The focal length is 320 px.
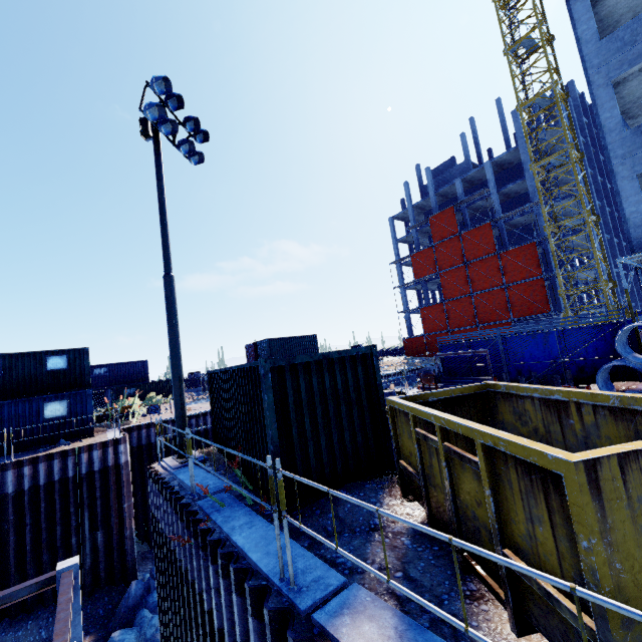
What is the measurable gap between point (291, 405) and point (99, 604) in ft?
55.4

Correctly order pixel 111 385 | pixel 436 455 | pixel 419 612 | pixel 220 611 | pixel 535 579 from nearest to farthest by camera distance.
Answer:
1. pixel 535 579
2. pixel 419 612
3. pixel 436 455
4. pixel 220 611
5. pixel 111 385

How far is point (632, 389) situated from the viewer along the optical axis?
32.2 ft

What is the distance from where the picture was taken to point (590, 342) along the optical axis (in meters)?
11.0

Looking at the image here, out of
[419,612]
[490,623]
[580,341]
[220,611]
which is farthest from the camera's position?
[580,341]

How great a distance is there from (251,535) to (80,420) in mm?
17314

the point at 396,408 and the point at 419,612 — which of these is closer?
the point at 419,612

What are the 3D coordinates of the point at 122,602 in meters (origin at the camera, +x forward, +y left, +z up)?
(13.66, 8.43, -11.97)

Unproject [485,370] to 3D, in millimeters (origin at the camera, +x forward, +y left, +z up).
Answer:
(14375, -7345, -2224)

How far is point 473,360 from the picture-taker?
14852mm

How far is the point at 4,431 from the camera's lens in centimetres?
1398

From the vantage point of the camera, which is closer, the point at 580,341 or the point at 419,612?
the point at 419,612

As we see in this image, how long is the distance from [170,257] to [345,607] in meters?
9.98

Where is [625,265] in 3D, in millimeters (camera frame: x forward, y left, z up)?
(39062, -37048, 6775)

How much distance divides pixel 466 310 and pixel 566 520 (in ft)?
139

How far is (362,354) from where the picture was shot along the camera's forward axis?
21.4 feet

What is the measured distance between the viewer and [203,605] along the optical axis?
5.54 m

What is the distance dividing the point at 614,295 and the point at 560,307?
40.8ft

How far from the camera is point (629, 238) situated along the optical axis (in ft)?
41.5

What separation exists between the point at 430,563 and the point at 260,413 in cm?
336

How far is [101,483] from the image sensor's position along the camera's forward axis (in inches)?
607

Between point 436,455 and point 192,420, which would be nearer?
point 436,455

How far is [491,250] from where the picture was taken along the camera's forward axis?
38.1m
